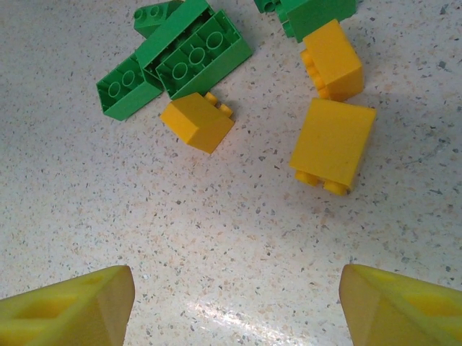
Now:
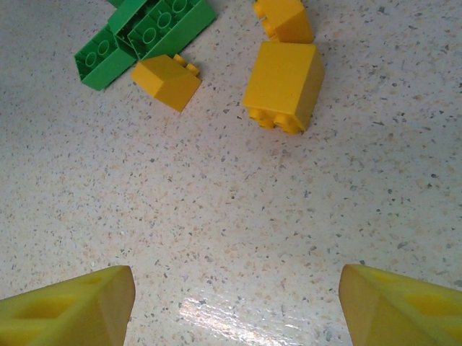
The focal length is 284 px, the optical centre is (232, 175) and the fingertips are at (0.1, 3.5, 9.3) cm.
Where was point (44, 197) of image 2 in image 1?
[59, 226]
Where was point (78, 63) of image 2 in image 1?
[100, 92]
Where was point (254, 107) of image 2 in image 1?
[303, 170]
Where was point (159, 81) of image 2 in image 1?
[192, 126]
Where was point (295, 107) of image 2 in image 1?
[351, 177]
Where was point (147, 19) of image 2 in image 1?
[178, 52]
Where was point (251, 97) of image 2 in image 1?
[300, 159]
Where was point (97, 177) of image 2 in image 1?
[117, 213]
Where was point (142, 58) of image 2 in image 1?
[172, 96]
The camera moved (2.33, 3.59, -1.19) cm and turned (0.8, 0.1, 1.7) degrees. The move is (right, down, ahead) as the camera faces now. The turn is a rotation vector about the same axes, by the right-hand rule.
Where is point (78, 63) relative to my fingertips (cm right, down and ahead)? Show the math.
In image 1: (100, 92)
Lens distortion: small
With the camera's turn undone = (100, 92) rotated by (-0.8, -0.1, -1.7) degrees = (98, 100)
Disparity in y = 100 - 63 = 37 px
Pixels from centre = 100 - 175 = -75 px
Depth = (focal length * move down - pixels from centre * move ahead) / disparity = (284 * 3.59 - (-75) * (-1.19)) / 37 = (1019.56 - 89.25) / 37 = 930.31 / 37 = 25.1 cm
Right of the camera ~ -13.7 cm
Down from the camera ~ -10.1 cm
From the fingertips = (right, down, depth) - fingertips = (-13.7, -10.1, 25.1) - (0.1, 3.5, 9.3) = (-13.8, -13.6, 15.8) cm
Between the fingers? no
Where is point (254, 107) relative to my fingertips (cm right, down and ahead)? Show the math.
In image 1: (303, 170)
Lens distortion: small
With the camera's turn undone = (303, 170) rotated by (-0.8, -0.1, -1.7) degrees = (302, 172)
Disparity in y = 172 - 107 = 65 px
Pixels from centre = 172 - 175 = -3 px
Depth = (focal length * move down - pixels from centre * move ahead) / disparity = (284 * 3.59 - (-3) * (-1.19)) / 65 = (1019.56 - 3.57) / 65 = 1015.99 / 65 = 15.6 cm
Right of the camera = (x - centre x) * depth / focal length = (254 - 232) * 15.6 / 284 = 1.2 cm
Down from the camera = (y - centre y) * depth / focal length = (107 - 175) * 15.6 / 284 = -3.7 cm
From the fingertips = (right, down, depth) - fingertips = (1.2, -3.7, 15.6) - (0.1, 3.5, 9.3) = (1.1, -7.2, 6.3) cm
Between the fingers? no
